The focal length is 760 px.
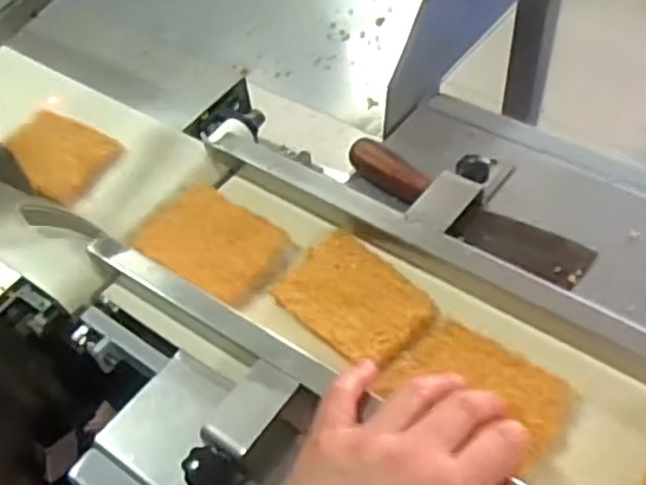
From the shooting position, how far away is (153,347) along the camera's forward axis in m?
0.480

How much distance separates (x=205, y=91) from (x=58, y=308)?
221 mm

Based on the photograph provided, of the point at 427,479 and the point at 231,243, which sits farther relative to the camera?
the point at 231,243

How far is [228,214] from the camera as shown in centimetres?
52.5

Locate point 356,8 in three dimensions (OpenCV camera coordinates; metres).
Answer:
(0.031, -0.215, 0.704)

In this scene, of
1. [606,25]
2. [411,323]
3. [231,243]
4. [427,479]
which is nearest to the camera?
[427,479]

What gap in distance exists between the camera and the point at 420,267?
483 mm

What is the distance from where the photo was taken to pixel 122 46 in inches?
26.48

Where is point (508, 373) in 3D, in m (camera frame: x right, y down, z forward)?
(0.104, 0.074, 0.431)

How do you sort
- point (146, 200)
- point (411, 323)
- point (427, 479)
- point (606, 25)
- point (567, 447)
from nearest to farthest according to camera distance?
point (427, 479) < point (567, 447) < point (411, 323) < point (146, 200) < point (606, 25)

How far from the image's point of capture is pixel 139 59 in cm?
66.0

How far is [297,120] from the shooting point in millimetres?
618

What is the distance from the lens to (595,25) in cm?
208.5

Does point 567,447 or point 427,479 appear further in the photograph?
point 567,447

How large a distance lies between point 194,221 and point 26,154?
0.154m

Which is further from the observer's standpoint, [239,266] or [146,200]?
[146,200]

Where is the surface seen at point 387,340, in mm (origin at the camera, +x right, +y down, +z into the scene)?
(38, 58, 452)

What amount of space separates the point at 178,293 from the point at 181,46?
0.289 meters

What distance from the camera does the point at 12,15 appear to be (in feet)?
1.721

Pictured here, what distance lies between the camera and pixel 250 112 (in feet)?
2.025

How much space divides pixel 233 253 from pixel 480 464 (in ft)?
0.725

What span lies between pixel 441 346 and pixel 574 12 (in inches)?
73.65

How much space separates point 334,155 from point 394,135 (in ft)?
0.169
